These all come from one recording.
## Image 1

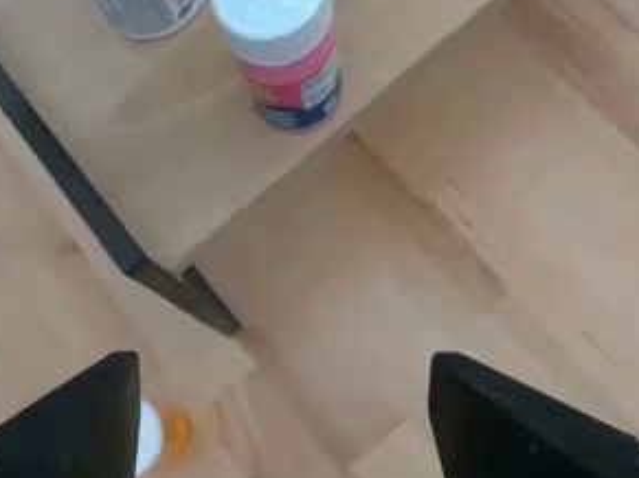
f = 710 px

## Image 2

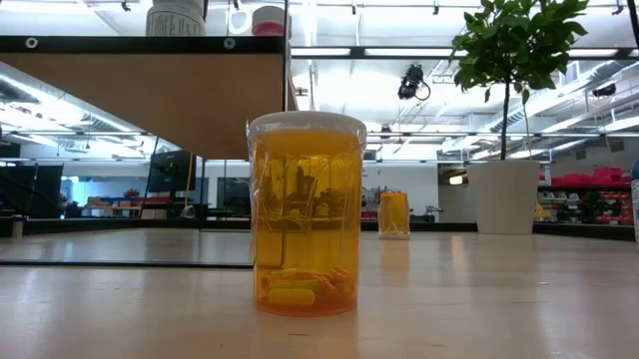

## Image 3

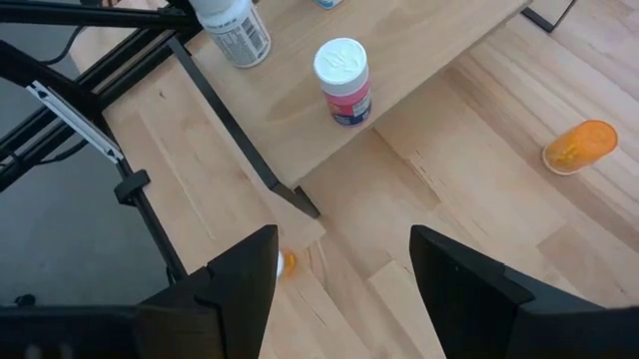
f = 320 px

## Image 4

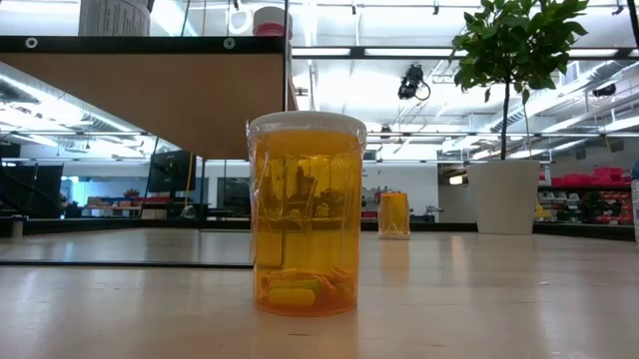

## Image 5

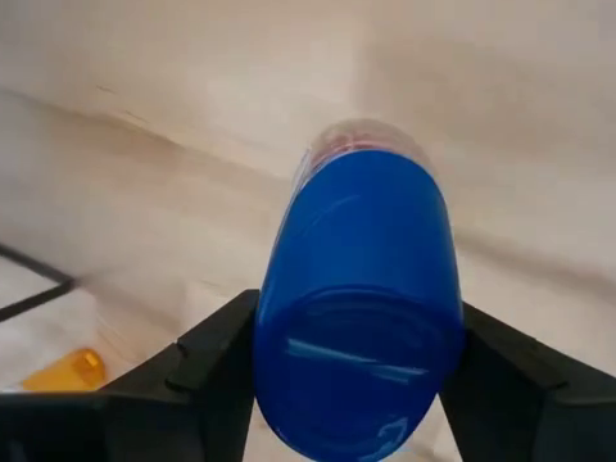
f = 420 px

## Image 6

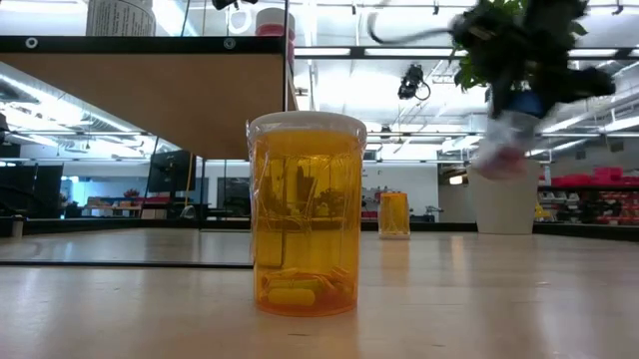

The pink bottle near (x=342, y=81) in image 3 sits 228 millimetres from the camera.
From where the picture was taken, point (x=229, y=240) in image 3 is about 457 millimetres away.
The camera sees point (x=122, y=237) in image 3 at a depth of 1433 millimetres.
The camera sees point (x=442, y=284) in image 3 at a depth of 84 millimetres.
